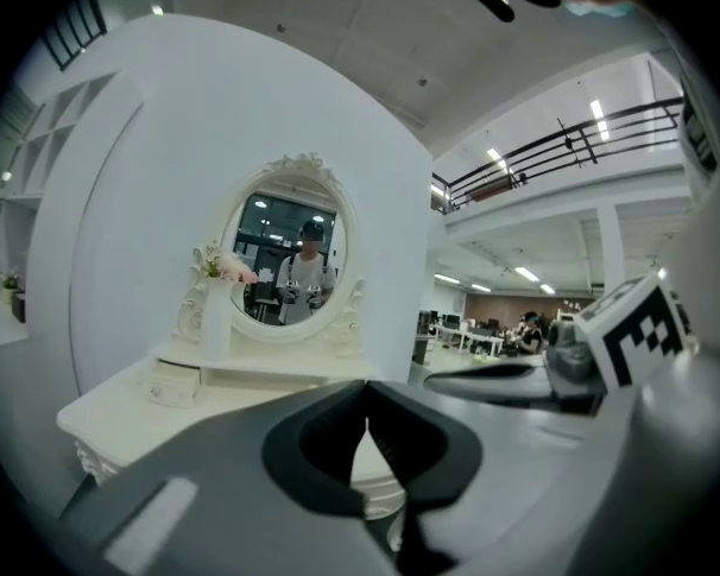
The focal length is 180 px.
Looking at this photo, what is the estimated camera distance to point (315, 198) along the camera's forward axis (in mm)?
658

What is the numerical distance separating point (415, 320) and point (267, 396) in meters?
0.696

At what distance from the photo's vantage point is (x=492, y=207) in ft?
7.298

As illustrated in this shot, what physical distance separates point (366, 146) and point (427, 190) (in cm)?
40.4

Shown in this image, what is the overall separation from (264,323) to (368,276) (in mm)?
441

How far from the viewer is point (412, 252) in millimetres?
837

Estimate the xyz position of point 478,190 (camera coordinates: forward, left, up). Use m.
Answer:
(2.759, -2.205, 1.837)

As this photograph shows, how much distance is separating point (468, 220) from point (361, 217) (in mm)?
2779

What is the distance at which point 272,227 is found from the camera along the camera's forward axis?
0.625 metres

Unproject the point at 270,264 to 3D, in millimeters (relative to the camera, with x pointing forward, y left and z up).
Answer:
(632, 338, 91)

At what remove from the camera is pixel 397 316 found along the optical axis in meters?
0.793

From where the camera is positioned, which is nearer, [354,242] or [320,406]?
[320,406]

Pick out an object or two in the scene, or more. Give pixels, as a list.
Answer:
- railed mezzanine [572, 131]

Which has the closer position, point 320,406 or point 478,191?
point 320,406

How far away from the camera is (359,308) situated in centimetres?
69.9

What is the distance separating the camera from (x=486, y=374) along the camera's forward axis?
0.446 feet

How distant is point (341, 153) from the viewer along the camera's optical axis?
661 mm

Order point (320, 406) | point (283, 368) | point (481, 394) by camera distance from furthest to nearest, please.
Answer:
1. point (283, 368)
2. point (481, 394)
3. point (320, 406)
